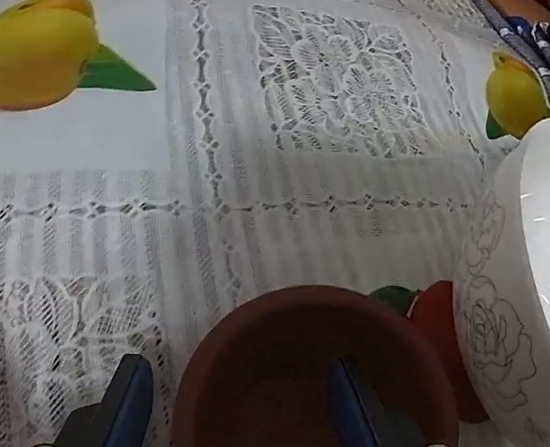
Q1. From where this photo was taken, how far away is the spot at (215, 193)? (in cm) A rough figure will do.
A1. I'd say 15 cm.

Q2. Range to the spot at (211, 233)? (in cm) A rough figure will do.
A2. Approximately 15 cm.

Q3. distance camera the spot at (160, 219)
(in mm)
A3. It's about 144 mm away.

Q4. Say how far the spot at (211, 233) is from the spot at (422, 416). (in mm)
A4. About 83 mm, straight-line.

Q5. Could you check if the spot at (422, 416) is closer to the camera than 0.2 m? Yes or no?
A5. yes

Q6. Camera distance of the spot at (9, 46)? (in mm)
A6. About 153 mm.

